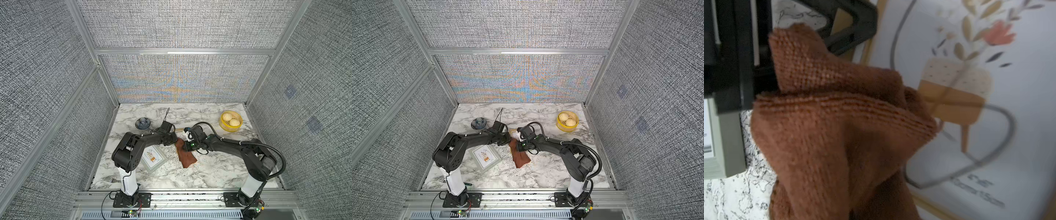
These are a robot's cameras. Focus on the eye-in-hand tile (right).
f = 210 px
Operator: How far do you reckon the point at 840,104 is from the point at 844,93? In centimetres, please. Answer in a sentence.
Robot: In the real scene, the point at 840,104 and the point at 844,93 are separated by 0.5 centimetres, point to point.
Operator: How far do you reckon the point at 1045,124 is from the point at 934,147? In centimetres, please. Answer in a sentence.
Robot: In the real scene, the point at 1045,124 and the point at 934,147 are separated by 4.8 centimetres, point to point.
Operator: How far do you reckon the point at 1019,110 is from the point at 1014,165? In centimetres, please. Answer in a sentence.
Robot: In the real scene, the point at 1019,110 and the point at 1014,165 are separated by 2.5 centimetres, point to point.
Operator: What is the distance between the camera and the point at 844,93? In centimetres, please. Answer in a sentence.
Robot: The depth of the point at 844,93 is 7.1 centimetres.
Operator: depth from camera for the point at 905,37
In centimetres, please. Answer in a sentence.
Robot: The distance between the lens and the point at 905,37 is 13.1 centimetres.
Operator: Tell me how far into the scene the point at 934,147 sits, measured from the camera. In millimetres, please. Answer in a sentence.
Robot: The distance between the lens and the point at 934,147 is 130 millimetres.
